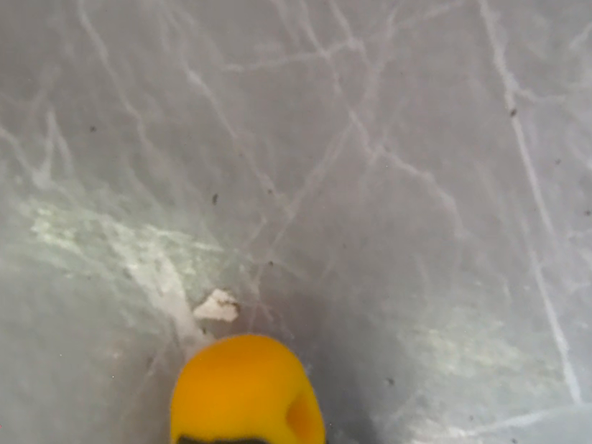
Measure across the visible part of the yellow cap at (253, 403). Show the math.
True size ≈ 2.4 cm
Endpoints: (175, 386), (322, 418)
Apparent size = √((322 - 175)² + (418 - 386)²) = 150 px
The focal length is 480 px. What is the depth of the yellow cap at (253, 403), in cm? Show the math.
Distance = focal length × true size / apparent size = 480 × 2.4 / 150 = 7.7 cm
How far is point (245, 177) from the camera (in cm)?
8.4
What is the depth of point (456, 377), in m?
0.09
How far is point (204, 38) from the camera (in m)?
0.08
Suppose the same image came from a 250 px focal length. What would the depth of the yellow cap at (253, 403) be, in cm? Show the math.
Distance = focal length × true size / apparent size = 250 × 2.4 / 150 = 4.0 cm
